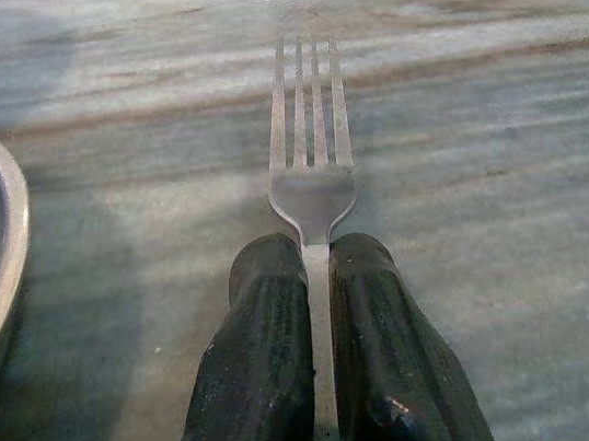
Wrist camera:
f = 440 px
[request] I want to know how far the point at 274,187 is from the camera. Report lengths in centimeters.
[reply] 12.0cm
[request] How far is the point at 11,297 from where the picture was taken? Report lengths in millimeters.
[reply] 79mm
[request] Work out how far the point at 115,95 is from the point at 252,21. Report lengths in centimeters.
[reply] 6.8cm
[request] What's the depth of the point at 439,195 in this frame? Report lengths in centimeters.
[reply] 11.7cm
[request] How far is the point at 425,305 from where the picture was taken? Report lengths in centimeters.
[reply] 9.5cm
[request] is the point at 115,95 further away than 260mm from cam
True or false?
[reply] False
